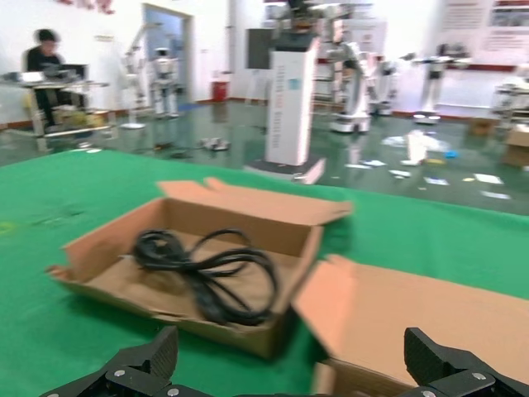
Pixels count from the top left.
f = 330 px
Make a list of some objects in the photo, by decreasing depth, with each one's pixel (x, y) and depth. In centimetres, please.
- red bin: [220, 89]; 698.4 cm
- white robot: [387, 73]; 622.4 cm
- white robot: [437, 64]; 587.0 cm
- white robot: [164, 71]; 583.7 cm
- cardboard box: [478, 126]; 562.2 cm
- wall poster: [493, 32]; 551.7 cm
- white robot: [359, 89]; 526.7 cm
- black monitor: [80, 71]; 408.5 cm
- white paper: [493, 179]; 341.6 cm
- white paper: [441, 182]; 329.8 cm
- white robot: [294, 52]; 232.9 cm
- cardboard box: [288, 227]; 44.7 cm
- black cable: [154, 250]; 40.2 cm
- cardboard box: [361, 314]; 30.8 cm

